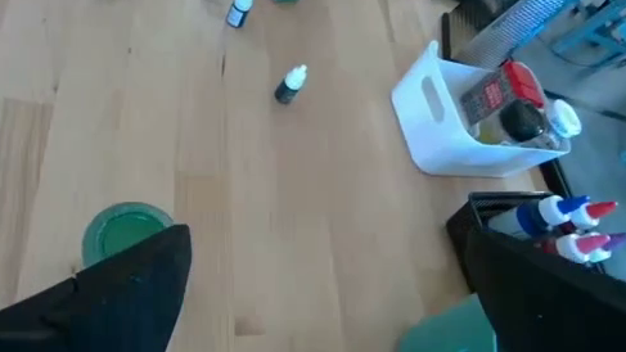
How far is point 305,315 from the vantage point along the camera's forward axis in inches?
13.22

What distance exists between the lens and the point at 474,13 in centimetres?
62.7

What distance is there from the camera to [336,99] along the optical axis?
1.544 feet

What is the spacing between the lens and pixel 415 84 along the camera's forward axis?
1.571ft

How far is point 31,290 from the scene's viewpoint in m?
0.252

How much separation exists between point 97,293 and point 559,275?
8.1cm

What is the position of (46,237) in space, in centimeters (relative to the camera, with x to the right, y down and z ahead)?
(-17.8, 4.1, 27.0)

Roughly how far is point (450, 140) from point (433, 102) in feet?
0.156

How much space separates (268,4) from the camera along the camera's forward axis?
488 mm

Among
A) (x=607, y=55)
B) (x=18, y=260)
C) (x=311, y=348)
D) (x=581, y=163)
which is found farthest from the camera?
(x=607, y=55)

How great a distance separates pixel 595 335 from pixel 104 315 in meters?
0.080

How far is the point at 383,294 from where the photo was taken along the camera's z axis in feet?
1.257

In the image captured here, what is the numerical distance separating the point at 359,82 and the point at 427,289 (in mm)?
248

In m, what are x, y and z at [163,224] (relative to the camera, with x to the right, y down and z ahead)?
(-0.074, 0.024, 0.203)

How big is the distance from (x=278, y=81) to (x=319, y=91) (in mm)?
50

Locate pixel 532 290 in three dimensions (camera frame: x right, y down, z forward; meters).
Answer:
(0.043, 0.023, 0.084)

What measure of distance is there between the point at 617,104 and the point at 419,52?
11.182 feet

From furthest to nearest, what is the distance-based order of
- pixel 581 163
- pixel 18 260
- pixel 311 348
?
pixel 581 163, pixel 311 348, pixel 18 260

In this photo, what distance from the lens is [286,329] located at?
1.057 ft

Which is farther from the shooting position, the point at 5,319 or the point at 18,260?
the point at 18,260

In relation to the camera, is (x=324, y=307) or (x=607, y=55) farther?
(x=607, y=55)

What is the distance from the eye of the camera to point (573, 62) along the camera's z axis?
10.504 feet

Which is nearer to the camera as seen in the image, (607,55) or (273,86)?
(273,86)
